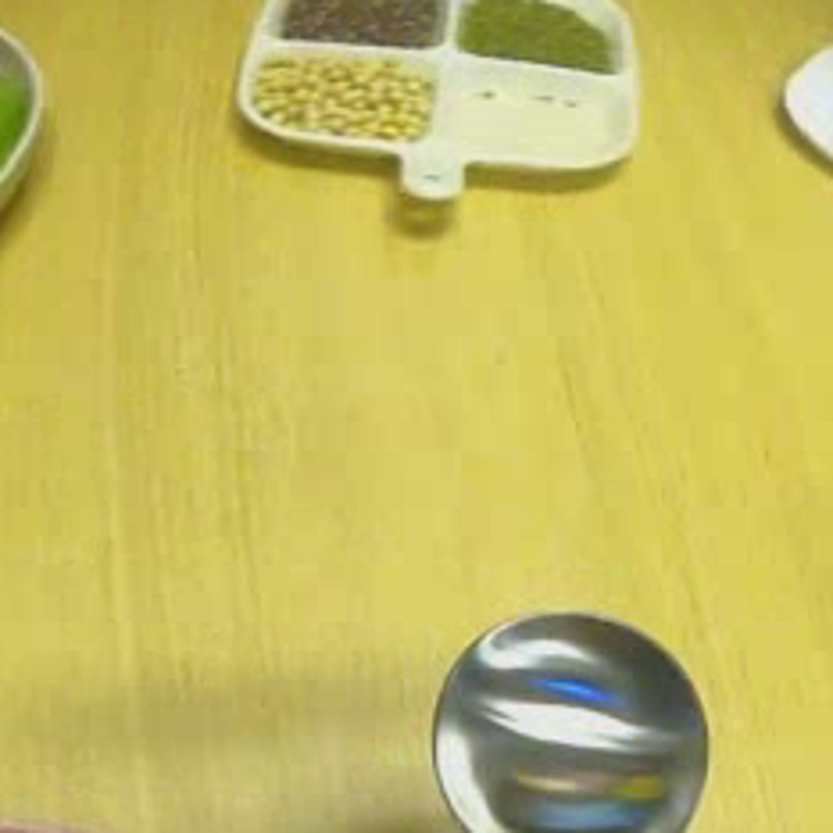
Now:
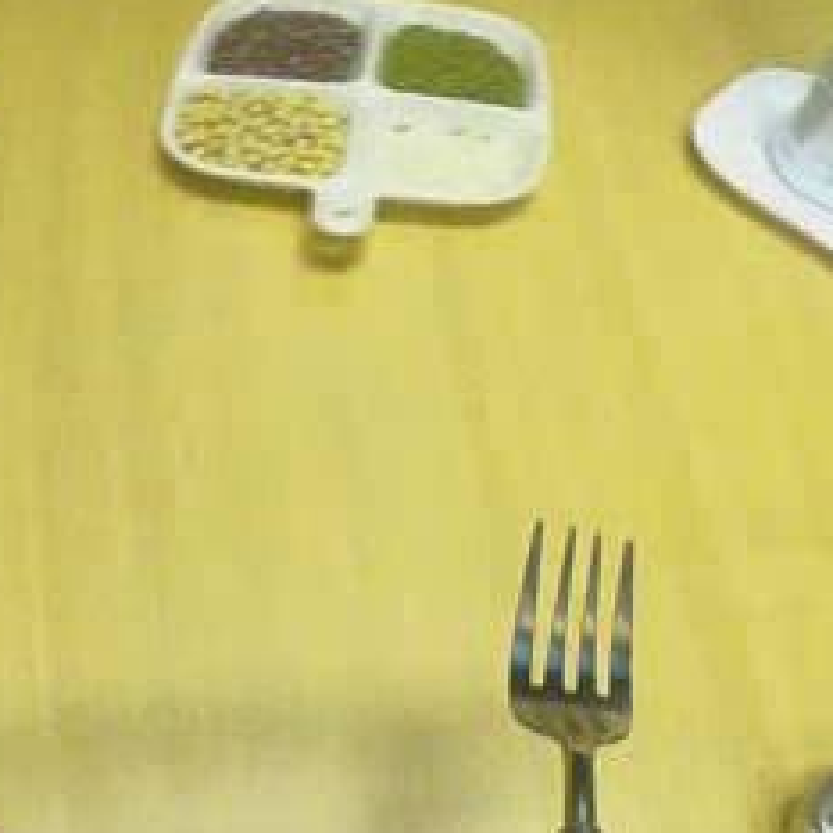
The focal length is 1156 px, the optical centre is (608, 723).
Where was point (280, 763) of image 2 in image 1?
[376, 749]
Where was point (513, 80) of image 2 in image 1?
[598, 46]
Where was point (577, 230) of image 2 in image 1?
[671, 198]
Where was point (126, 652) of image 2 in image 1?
[214, 629]
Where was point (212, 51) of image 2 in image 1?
[286, 19]
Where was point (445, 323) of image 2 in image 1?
[539, 292]
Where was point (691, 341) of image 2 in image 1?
[795, 309]
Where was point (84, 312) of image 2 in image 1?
[163, 281]
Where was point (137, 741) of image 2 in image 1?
[226, 723]
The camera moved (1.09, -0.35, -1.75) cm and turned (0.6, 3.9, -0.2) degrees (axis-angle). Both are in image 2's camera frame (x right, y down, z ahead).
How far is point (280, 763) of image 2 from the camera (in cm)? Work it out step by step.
Same point in image 1: (376, 749)
Lens distortion: too large to triangulate
Depth by eye: about 32.5 cm
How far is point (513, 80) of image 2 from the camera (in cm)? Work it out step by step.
Same point in image 1: (598, 46)
Lens distortion: too large to triangulate
Depth by eye: about 46.0 cm
